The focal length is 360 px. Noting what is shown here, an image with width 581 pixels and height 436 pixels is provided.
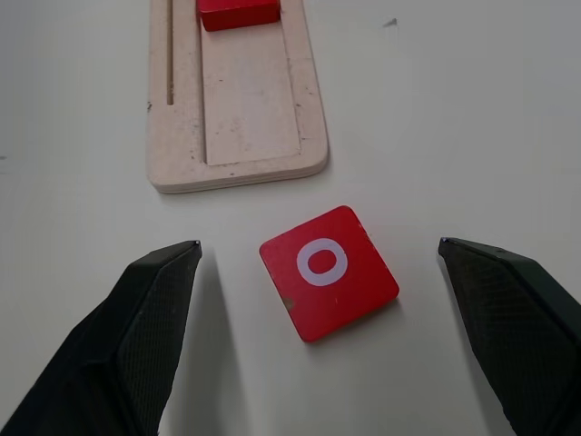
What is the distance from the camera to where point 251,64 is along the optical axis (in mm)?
131

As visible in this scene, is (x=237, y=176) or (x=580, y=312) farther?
(x=237, y=176)

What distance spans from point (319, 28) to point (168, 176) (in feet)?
0.273

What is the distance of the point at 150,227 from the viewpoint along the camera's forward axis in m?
0.115

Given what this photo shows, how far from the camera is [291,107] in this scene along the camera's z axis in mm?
124

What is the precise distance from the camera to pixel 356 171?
0.388 ft

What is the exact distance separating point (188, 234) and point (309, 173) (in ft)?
0.142

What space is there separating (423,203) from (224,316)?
0.071 meters

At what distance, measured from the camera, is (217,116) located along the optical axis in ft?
0.407

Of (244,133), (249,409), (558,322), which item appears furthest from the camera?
(244,133)

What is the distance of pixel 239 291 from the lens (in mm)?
107

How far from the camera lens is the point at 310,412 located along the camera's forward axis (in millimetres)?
95

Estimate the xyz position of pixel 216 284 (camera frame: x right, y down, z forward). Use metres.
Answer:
(-0.021, 0.020, 0.108)

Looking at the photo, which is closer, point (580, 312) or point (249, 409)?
point (580, 312)

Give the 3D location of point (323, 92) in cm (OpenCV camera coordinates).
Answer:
(1.4, -4.6, 12.9)

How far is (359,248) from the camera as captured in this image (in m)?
0.101

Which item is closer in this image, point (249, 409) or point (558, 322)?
point (558, 322)

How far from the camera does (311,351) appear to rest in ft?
0.329

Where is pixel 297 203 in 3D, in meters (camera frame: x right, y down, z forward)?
(0.004, -0.005, 0.115)

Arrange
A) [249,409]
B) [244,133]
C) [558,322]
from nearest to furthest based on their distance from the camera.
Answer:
[558,322], [249,409], [244,133]

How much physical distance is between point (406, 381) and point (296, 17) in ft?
0.425

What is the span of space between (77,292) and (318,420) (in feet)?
0.263

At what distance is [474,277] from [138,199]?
101 mm
